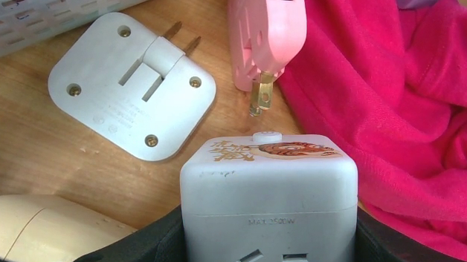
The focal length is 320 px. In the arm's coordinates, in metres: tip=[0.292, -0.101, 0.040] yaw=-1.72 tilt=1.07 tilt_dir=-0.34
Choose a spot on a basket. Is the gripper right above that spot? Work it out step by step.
Basket: pixel (11, 14)
Going straight down, the gripper lands at: (272, 201)
Gap right in the picture ≈ -0.101 m
Gap up in the picture ≈ 0.059 m
Picture right, in the arm's axes = (cos(yaw), sin(yaw)) = (cos(-1.72), sin(-1.72)) = (-0.149, -0.989)
Picture up, in the arm's axes = (-sin(yaw), cos(yaw)) = (0.989, -0.149)
Move = gap right * picture right + gap up * picture up = -0.101 * (-0.149, -0.989) + 0.059 * (0.989, -0.149) = (0.073, 0.091) m
New position = tip + move = (0.292, -0.101) + (0.073, 0.091) = (0.365, -0.010) m
Distance to move = sqrt(0.073^2 + 0.091^2) = 0.117 m
Lined up (within 0.02 m)? 0.117 >= 0.02, so no
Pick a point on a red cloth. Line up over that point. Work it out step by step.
Red cloth: pixel (440, 86)
Going straight down, the gripper lands at: (272, 201)
Gap right in the picture ≈ 0.098 m
Gap up in the picture ≈ 0.068 m
Picture right, in the arm's axes = (cos(yaw), sin(yaw)) = (cos(-1.72), sin(-1.72)) = (-0.149, -0.989)
Picture up, in the arm's axes = (-sin(yaw), cos(yaw)) = (0.989, -0.149)
Move = gap right * picture right + gap up * picture up = 0.098 * (-0.149, -0.989) + 0.068 * (0.989, -0.149) = (0.053, -0.107) m
New position = tip + move = (0.292, -0.101) + (0.053, -0.107) = (0.345, -0.208) m
Distance to move = sqrt(0.053^2 + (-0.107)^2) = 0.119 m
Lined up before the move (within 0.02 m)? 0.119 >= 0.02, so no
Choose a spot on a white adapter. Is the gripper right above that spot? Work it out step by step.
White adapter: pixel (269, 184)
Going straight down, the gripper lands at: (272, 201)
Gap right in the picture ≈ -0.019 m
Gap up in the picture ≈ 0.002 m
Picture right, in the arm's axes = (cos(yaw), sin(yaw)) = (cos(-1.72), sin(-1.72)) = (-0.149, -0.989)
Picture up, in the arm's axes = (-sin(yaw), cos(yaw)) = (0.989, -0.149)
Move = gap right * picture right + gap up * picture up = -0.019 * (-0.149, -0.989) + 0.002 * (0.989, -0.149) = (0.005, 0.018) m
New position = tip + move = (0.292, -0.101) + (0.005, 0.018) = (0.297, -0.083) m
Distance to move = sqrt(0.005^2 + 0.018^2) = 0.019 m
Lined up (within 0.02 m)? 0.019 < 0.02, so yes
